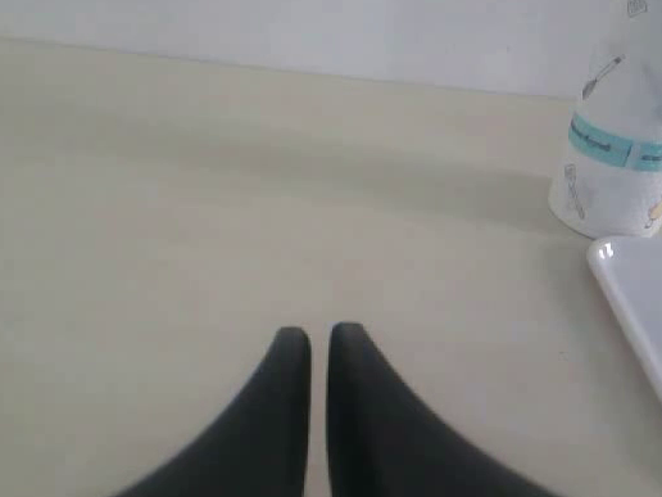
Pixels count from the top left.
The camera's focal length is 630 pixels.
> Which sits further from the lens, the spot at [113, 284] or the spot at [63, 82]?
Looks like the spot at [63, 82].
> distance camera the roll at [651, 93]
It's about 38.9 centimetres away.
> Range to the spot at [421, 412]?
Estimated at 8.6 centimetres.
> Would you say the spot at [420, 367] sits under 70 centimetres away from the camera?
yep
